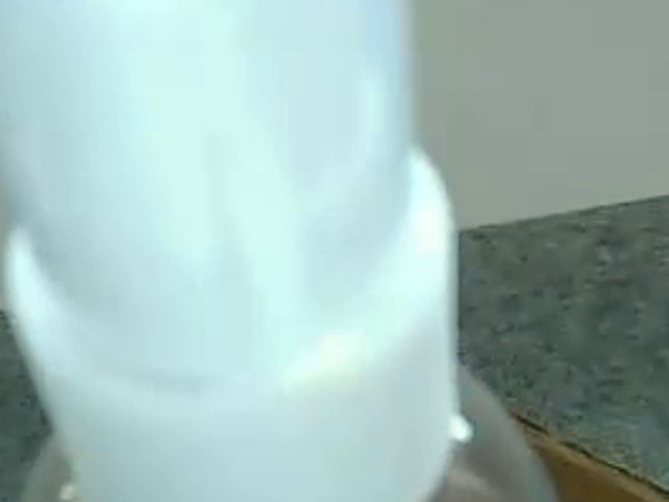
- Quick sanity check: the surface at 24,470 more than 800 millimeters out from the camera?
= Nope
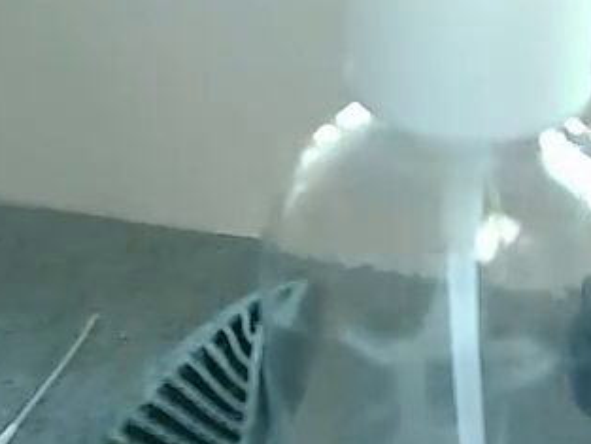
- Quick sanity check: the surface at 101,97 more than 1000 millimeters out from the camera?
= Nope
